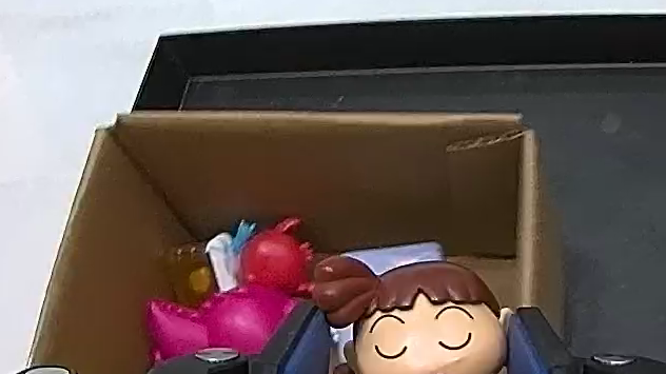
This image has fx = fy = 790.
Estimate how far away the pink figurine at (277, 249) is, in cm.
32.5
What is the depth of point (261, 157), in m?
0.278
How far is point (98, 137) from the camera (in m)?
0.268
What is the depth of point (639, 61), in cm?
36.6
